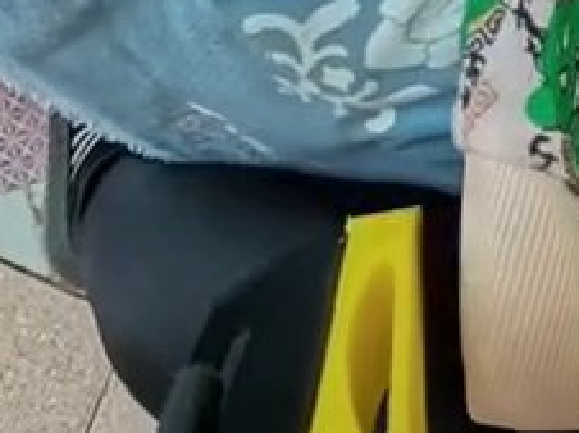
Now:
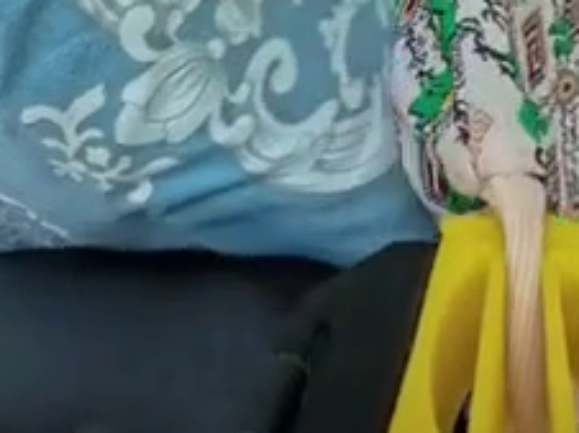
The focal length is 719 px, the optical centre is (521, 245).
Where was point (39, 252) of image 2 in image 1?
[233, 166]
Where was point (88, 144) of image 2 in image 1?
[327, 63]
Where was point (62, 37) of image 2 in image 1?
out of view
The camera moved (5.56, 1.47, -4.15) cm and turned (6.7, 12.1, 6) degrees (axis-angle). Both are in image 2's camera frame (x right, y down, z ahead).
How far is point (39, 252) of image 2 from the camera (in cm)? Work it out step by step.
In image 1: (233, 166)
Lens distortion: too large to triangulate
Estimated depth ≈ 40.9 cm
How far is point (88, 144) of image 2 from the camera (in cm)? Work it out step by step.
In image 1: (327, 63)
Lens distortion: too large to triangulate
Estimated depth ≈ 24.8 cm
